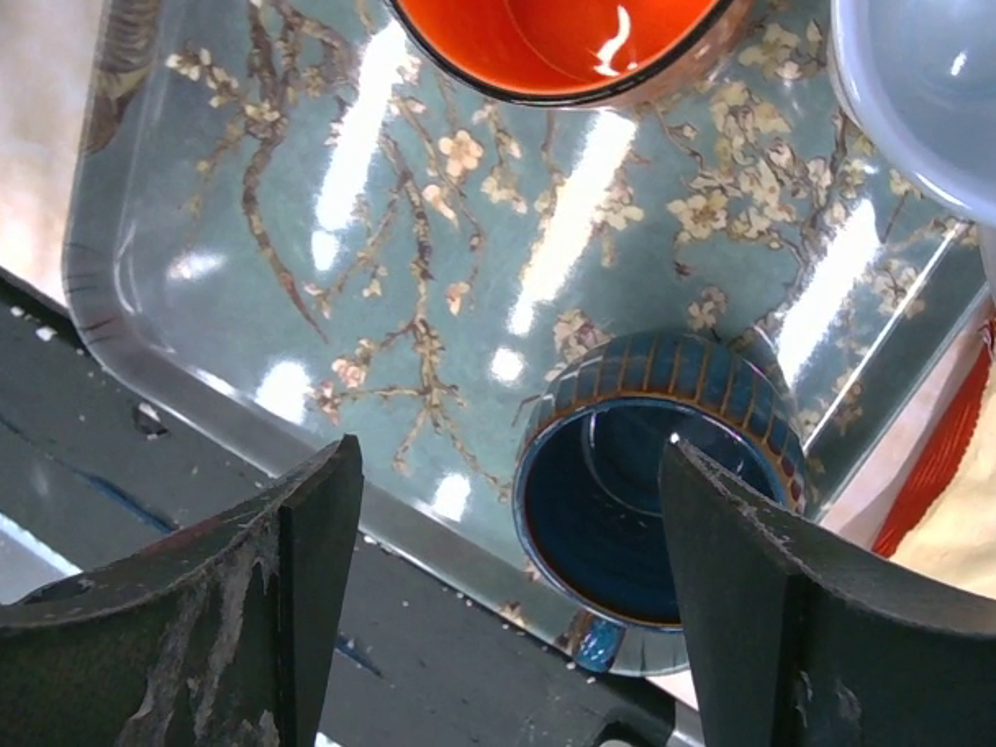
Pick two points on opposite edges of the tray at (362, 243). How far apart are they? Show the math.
Physical size ≈ 34.1 cm
Edge pixels: (69, 303), (977, 303)
Size in the image = 977 - 69 = 908 px
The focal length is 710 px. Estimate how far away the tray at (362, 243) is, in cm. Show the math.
Distance = focal length × physical size / size in the image = 710 × 34.1 / 908 = 26.7 cm
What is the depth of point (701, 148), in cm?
22.3
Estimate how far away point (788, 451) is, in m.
0.19
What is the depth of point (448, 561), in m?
0.29
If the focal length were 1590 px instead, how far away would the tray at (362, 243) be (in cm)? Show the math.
Distance = focal length × physical size / size in the image = 1590 × 34.1 / 908 = 59.7 cm
